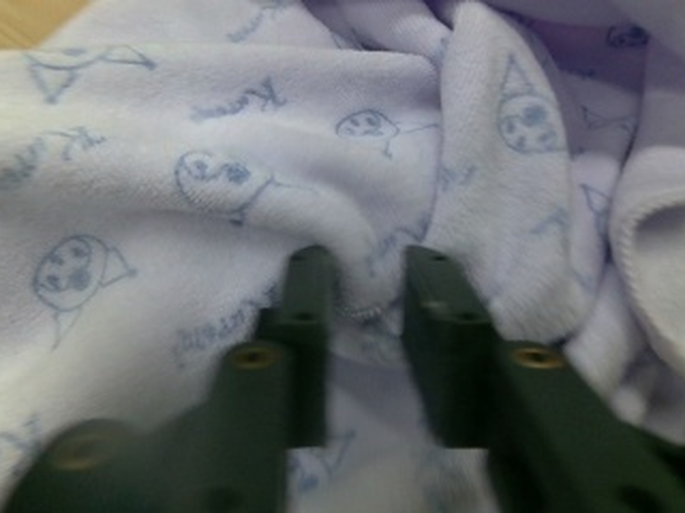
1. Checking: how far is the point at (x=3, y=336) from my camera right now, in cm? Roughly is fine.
12 cm.
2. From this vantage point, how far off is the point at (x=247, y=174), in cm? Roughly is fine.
13 cm.
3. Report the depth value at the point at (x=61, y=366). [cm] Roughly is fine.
11 cm or so.
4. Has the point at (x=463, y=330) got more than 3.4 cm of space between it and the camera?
Yes
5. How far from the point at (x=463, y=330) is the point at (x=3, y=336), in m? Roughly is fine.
Around 0.12 m, point to point.
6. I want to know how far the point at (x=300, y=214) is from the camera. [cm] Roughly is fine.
Roughly 12 cm from the viewpoint.
